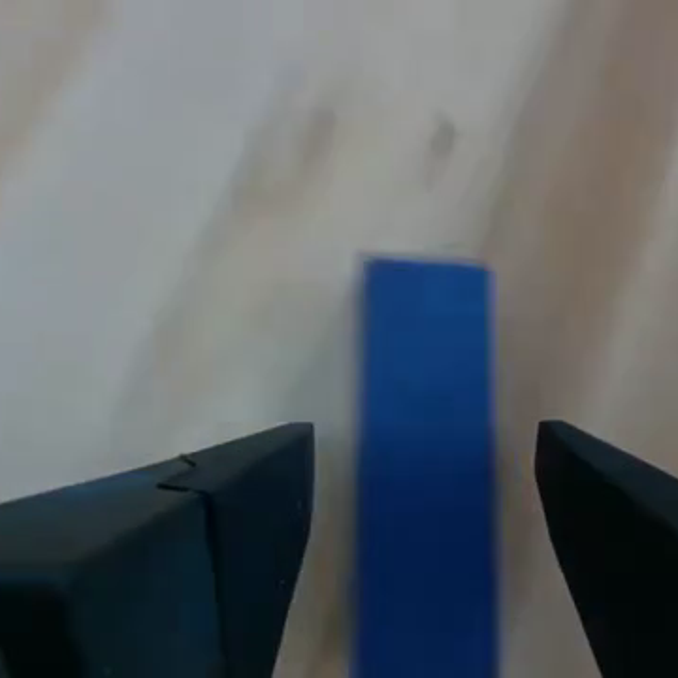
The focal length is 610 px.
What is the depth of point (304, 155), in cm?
13.3
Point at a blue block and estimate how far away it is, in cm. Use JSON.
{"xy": [424, 492], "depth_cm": 11.1}
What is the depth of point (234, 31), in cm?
14.0
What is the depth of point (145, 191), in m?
0.129
